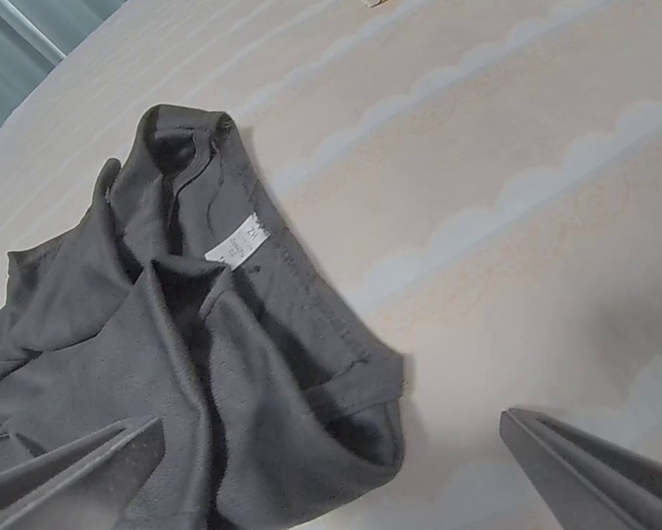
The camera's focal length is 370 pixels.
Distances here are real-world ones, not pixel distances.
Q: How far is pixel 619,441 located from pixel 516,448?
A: 3.0 cm
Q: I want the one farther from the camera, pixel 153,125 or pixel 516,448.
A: pixel 153,125
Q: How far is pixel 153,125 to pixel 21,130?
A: 87.1 cm
